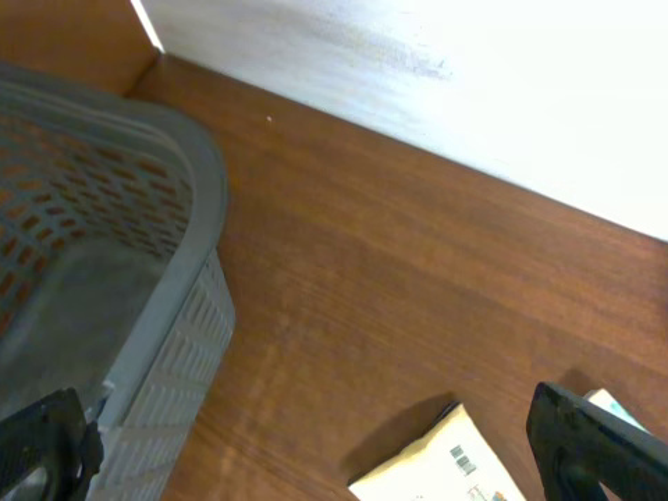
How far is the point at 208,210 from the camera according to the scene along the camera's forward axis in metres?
0.235

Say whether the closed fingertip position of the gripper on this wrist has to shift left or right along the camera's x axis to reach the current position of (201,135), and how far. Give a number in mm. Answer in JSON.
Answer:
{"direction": "left", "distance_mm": 71}

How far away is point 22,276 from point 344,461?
398mm

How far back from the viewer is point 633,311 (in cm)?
50.7

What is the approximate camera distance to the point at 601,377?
48.1 centimetres

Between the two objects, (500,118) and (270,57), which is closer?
(500,118)

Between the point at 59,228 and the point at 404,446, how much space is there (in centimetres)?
43.9

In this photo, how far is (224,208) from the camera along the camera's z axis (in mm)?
241

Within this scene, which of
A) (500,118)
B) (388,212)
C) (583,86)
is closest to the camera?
(583,86)

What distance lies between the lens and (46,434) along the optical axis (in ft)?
0.269

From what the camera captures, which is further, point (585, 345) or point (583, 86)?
point (585, 345)

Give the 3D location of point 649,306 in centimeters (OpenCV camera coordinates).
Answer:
(34.5, 6.2, 50.8)

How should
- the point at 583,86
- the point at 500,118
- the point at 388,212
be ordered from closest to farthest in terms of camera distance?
the point at 583,86, the point at 500,118, the point at 388,212

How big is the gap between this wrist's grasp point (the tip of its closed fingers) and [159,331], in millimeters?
144

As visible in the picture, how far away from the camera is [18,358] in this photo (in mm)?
475

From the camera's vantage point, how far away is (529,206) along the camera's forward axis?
1.835ft

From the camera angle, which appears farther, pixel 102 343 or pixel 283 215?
pixel 283 215

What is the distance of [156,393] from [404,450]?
0.857ft

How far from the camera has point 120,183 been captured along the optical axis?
34.1cm

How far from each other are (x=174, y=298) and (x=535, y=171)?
1.516 feet

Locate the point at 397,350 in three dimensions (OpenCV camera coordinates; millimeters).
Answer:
(68, 108, 496)

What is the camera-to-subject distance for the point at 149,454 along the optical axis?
1.108ft

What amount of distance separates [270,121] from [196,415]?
0.387 meters

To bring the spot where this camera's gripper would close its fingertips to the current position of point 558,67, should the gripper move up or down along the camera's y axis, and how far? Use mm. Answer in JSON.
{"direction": "up", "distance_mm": 197}

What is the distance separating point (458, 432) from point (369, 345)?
4.82 inches

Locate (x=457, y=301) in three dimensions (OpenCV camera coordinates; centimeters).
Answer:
(13.8, 5.7, 51.6)

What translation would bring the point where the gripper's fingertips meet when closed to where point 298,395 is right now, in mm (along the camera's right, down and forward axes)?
(-32, 121, 383)
